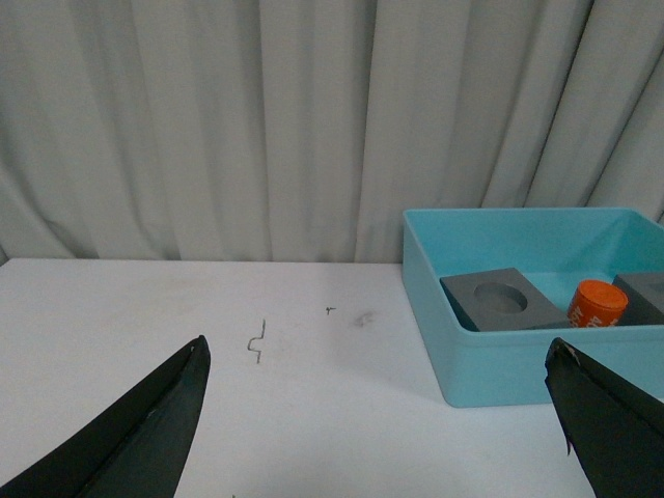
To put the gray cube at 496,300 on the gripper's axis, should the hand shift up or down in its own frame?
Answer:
To aim directly at the gray cube at 496,300, the end effector must shift, in its own frame, down.
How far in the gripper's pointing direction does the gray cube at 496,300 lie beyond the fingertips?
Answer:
Around 26.6cm forward.
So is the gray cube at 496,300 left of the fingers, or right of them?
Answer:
For the gray cube at 496,300, it's right.
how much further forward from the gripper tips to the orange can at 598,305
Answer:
I'd say 24.3cm.
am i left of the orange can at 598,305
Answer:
yes
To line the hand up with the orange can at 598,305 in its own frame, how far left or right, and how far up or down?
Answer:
It's 25.1cm right and 17.2cm down in the gripper's frame.
